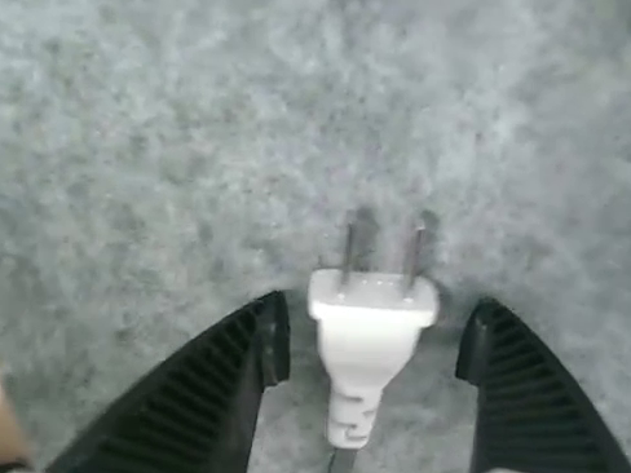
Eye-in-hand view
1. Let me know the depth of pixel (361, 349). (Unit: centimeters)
11.6 centimeters, roughly.
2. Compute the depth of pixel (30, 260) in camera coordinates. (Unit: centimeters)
12.5 centimeters from the camera.
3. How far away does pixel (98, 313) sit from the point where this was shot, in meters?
About 0.131 meters.
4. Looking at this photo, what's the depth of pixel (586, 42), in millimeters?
About 96 millimeters from the camera.
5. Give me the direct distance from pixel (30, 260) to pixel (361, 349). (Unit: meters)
It comes to 0.071 meters.
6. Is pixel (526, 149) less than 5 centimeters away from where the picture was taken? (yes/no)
No.
